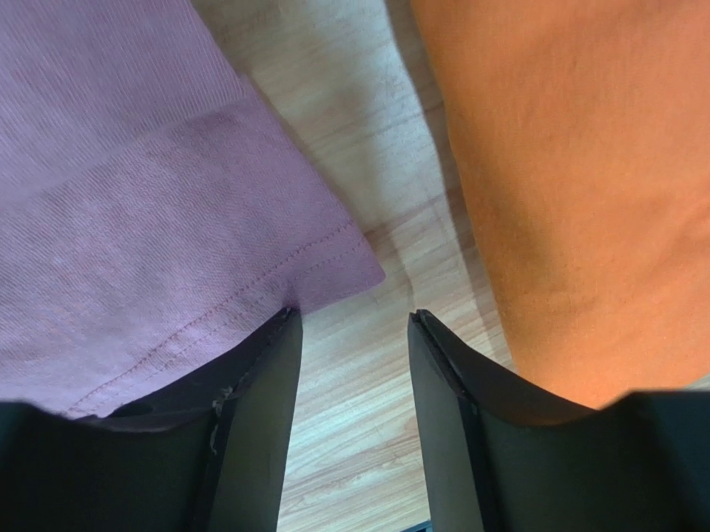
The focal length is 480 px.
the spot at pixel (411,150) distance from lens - 12.8 centimetres
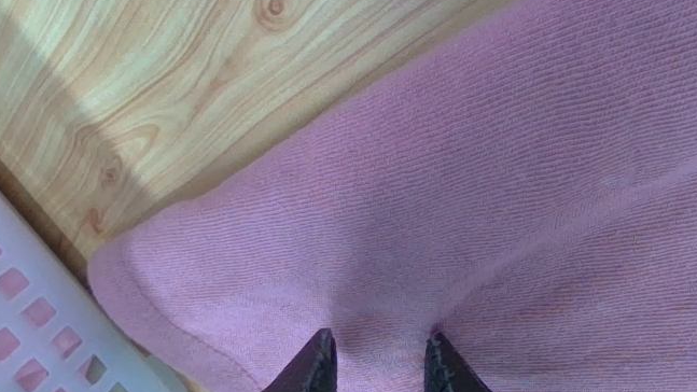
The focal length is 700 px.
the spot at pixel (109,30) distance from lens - 14.8 centimetres
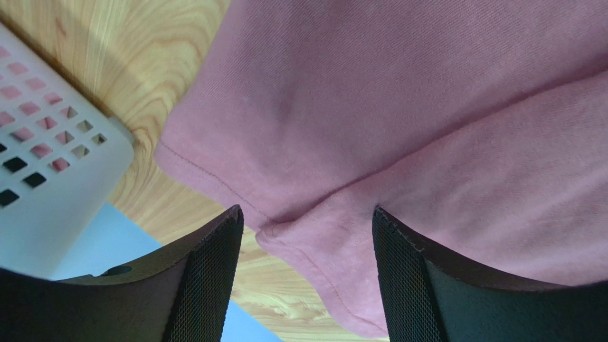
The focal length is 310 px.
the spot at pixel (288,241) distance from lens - 18.4 centimetres
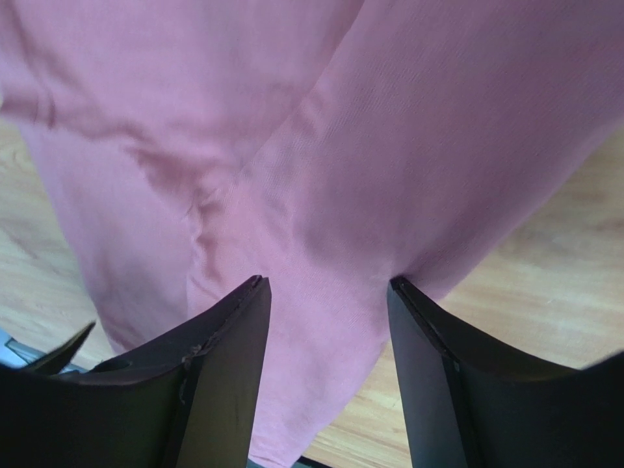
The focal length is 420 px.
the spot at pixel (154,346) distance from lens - 8.6 centimetres
